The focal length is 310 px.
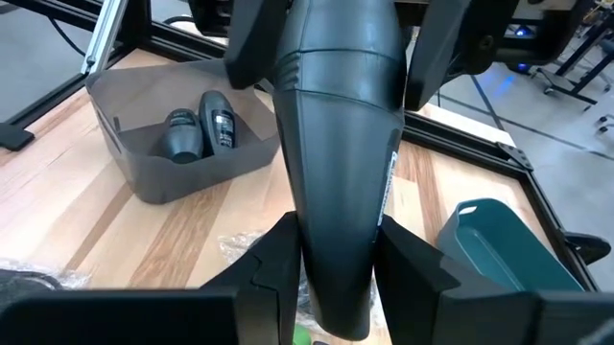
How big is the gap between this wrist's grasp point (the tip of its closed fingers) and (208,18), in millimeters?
142

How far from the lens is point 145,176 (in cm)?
29.6

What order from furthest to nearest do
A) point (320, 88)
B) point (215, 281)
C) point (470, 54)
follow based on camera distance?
1. point (470, 54)
2. point (320, 88)
3. point (215, 281)

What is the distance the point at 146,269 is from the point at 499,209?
0.43 metres

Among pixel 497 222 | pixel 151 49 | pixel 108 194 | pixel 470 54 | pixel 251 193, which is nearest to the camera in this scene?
pixel 470 54

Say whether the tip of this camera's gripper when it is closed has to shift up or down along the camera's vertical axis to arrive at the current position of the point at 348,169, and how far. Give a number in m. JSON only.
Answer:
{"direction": "up", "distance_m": 0.020}

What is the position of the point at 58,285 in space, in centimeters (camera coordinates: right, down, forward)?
(-20.2, 9.0, 25.2)

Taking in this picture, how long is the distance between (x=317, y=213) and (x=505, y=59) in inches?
4.93

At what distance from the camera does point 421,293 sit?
0.07 metres

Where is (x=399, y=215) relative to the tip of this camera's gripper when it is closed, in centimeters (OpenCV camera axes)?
(11.8, 3.7, 32.2)

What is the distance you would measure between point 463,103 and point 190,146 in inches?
130.80

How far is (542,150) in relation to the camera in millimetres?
2836

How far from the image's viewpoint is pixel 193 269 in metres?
0.30

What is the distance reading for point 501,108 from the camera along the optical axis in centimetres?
326.4

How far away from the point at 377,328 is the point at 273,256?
0.936 feet

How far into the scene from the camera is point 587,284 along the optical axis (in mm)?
423

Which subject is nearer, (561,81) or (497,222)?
(497,222)

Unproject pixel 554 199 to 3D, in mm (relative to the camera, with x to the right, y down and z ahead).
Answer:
(1861, 187, 2315)

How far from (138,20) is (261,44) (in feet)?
1.62

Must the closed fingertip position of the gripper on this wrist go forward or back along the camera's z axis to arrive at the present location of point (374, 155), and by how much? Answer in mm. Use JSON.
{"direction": "back", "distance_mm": 22}

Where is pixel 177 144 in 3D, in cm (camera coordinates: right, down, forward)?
(-14.0, -3.3, 33.6)

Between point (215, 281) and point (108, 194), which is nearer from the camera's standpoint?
point (215, 281)

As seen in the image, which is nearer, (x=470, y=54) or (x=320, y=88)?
(x=320, y=88)

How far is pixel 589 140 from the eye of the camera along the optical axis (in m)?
3.31

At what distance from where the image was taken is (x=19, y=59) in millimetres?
1744

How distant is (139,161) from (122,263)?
0.308ft

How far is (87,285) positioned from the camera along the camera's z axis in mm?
261
